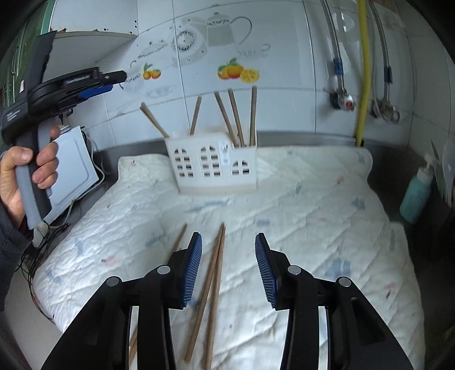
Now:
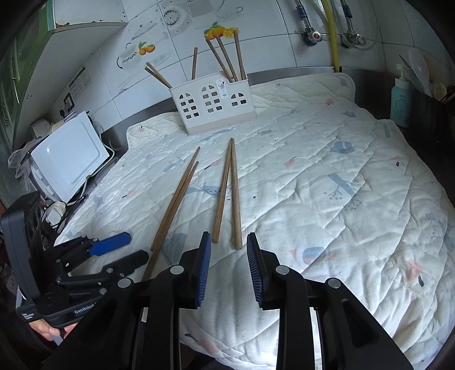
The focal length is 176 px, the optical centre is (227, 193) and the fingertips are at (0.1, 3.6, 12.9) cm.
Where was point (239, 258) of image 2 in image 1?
out of view
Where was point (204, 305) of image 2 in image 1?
out of view
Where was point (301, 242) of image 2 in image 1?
out of view
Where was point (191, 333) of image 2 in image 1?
out of view
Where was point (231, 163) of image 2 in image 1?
[215, 272]
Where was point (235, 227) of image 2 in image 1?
[207, 351]
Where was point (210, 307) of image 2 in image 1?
out of view
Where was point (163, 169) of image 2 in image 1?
[145, 243]
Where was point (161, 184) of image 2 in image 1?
[140, 264]
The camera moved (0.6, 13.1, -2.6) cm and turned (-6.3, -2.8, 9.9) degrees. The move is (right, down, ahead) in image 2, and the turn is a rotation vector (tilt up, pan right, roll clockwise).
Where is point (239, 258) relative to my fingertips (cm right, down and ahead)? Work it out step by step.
In image 1: out of view, so can't triangulate
Depth: about 15.4 cm
Right of the camera: about 1.1 cm
Down from the camera: about 5.9 cm
Offset = (right, down, depth) - fingertips = (1.1, 5.9, 15.4) - (0.1, 3.6, 12.9) = (1.0, 2.3, 2.5) cm
Between the fingers? no
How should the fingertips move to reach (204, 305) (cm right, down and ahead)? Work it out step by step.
In image 1: out of view, so can't triangulate
Depth: about 12.6 cm
Right of the camera: about -1.9 cm
Down from the camera: about 9.5 cm
Offset = (right, down, depth) - fingertips = (-1.9, 9.5, 12.6) - (0.1, 3.6, 12.9) = (-2.0, 5.9, -0.3) cm
Between the fingers? no
